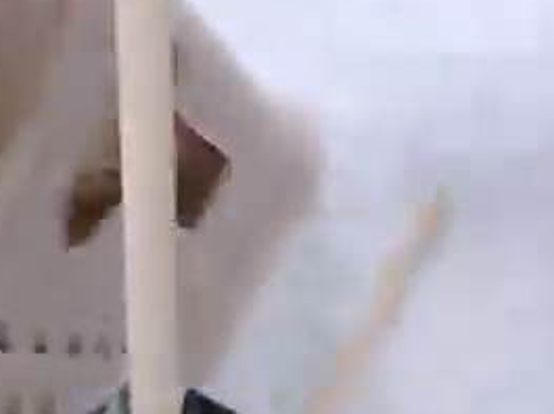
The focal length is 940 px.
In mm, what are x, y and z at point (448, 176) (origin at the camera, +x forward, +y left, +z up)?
(295, -52, 9)

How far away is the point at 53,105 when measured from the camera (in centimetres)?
16.7

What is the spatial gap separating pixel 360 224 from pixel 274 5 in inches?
3.12

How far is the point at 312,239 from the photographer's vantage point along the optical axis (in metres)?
0.30

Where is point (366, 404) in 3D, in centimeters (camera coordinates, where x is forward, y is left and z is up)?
(29.1, -2.8, -6.1)

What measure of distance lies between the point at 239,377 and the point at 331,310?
37 mm

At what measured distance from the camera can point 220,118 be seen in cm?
23.7

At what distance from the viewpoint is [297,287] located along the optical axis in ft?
0.99

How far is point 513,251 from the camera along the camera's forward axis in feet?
0.94

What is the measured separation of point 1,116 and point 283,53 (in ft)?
0.56

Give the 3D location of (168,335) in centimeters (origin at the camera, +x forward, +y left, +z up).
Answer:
(12.3, 1.4, -1.7)

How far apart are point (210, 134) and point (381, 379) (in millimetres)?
102

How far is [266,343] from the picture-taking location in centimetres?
30.2

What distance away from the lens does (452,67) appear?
29.9cm

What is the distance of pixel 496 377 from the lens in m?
0.28

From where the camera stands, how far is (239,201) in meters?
0.27
